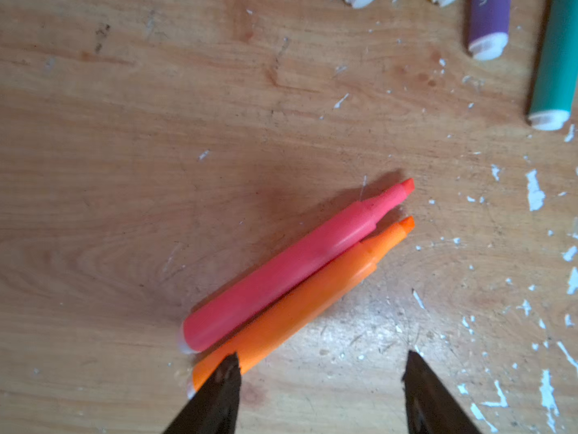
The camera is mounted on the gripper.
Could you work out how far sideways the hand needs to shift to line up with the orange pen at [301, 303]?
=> Compared with the fingertips, the orange pen at [301, 303] sits off to the side by 6 millimetres left.
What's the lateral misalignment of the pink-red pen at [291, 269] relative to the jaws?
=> Seen from the wrist camera, the pink-red pen at [291, 269] is offset from the fingertips by 10 millimetres left.
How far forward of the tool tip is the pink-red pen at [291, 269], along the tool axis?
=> The fingertips would draw even with the pink-red pen at [291, 269] after a forward move of 38 millimetres.
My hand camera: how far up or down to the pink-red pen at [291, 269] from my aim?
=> The vertical component of the pink-red pen at [291, 269]'s offset from the gripper axis, in the wrist image, is 11 millimetres up.
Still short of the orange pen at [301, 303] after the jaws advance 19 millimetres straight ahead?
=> yes
